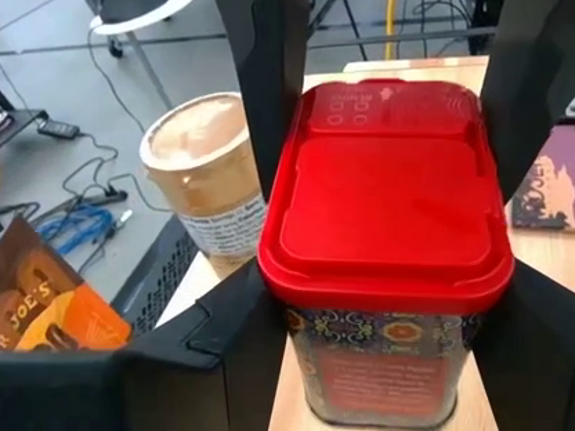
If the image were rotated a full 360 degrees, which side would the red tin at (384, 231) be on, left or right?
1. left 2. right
2
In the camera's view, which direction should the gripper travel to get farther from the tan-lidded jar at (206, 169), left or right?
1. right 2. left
1
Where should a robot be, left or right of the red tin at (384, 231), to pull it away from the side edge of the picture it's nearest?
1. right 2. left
2
